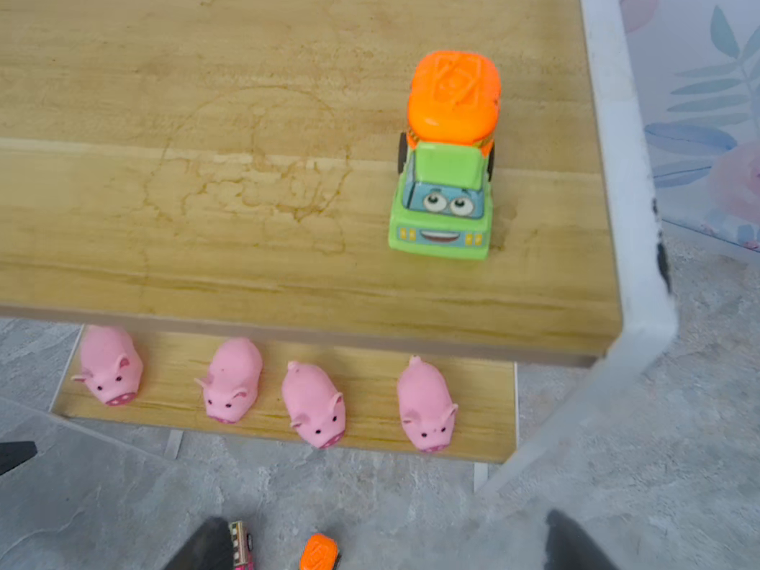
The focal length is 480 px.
To set a cup at the far left of the pair in the image, next to which object should it go, the small pink plastic pig at pixel column 313, row 399 or the white corner post at pixel column 635, row 222? Return JSON.
Answer:
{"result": "the small pink plastic pig"}
To drag a cursor across this photo from the white corner post at pixel column 635, row 222 to the small pink plastic pig at pixel column 313, row 399, which way would you move the mouse, right or left? Return JSON.
Answer:
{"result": "left"}
To drag a selection box from the center of the white corner post at pixel column 635, row 222 to the center of the small pink plastic pig at pixel column 313, row 399 in top-origin pixel coordinates, would the y displacement be negative or positive? Return JSON.
Answer:
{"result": "positive"}
